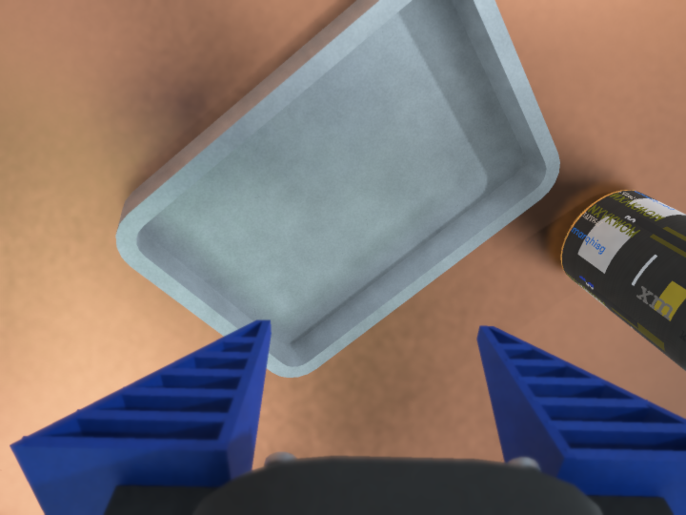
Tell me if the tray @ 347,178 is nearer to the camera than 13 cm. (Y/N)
N

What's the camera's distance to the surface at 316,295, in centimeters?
Somewhere near 21.1 cm.

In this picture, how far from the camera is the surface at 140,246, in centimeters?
It's about 16.3 cm away.

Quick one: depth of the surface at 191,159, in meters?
About 0.151 m.

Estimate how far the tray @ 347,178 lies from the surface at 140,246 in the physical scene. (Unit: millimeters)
My estimate is 79 mm.

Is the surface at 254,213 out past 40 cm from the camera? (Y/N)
N

